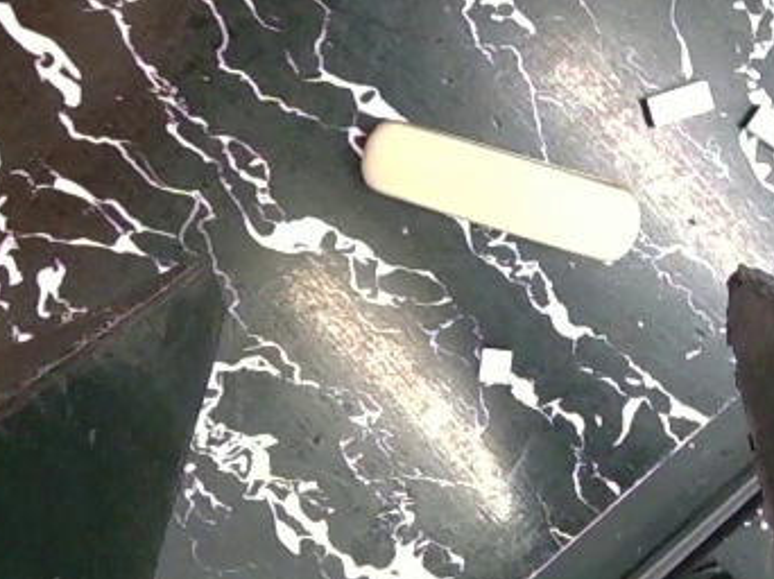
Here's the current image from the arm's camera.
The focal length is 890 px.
is it lined up with the beige bar within 50 millimeters or not
a) Yes b) No
b
What's the remaining forward stroke to the beige bar?
a) 120 millimeters b) 196 millimeters
a
